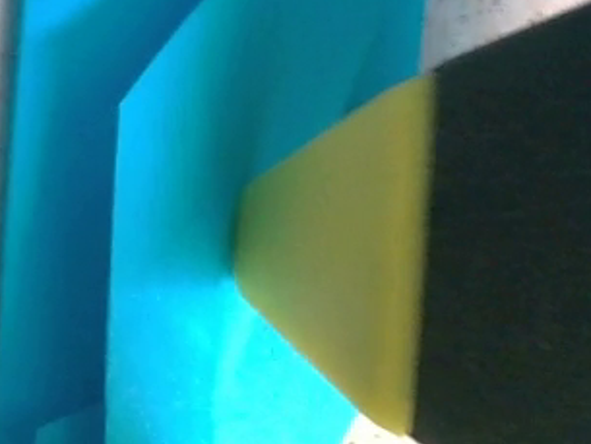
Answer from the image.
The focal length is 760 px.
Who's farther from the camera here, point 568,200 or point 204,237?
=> Point 204,237
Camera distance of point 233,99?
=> Around 10.9 centimetres
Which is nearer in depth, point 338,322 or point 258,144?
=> Point 338,322
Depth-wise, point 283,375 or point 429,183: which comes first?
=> Point 429,183
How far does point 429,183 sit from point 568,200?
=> Around 1.2 centimetres
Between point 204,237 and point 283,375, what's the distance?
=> Around 3.1 centimetres
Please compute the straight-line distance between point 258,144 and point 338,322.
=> Around 4.0 centimetres
